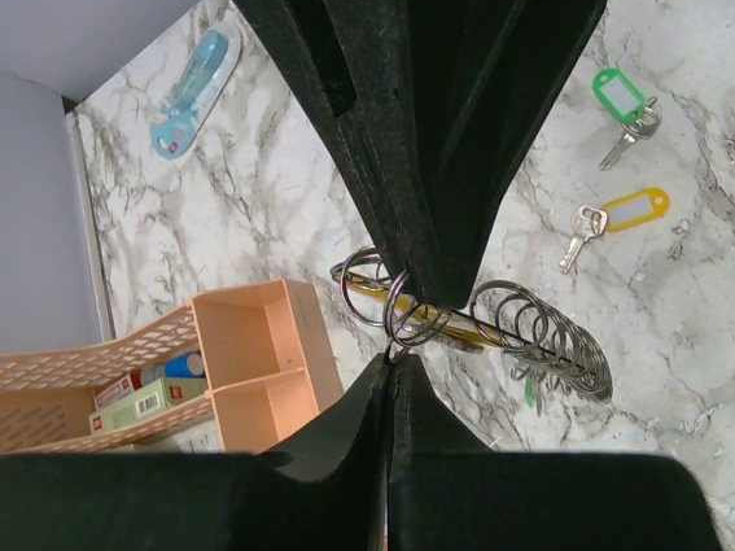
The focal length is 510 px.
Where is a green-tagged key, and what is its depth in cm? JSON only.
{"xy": [615, 88], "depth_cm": 37.6}
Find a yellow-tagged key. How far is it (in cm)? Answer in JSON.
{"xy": [650, 204], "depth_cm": 36.1}
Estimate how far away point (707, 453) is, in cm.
33.2
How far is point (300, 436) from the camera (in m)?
0.09
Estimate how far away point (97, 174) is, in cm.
64.5
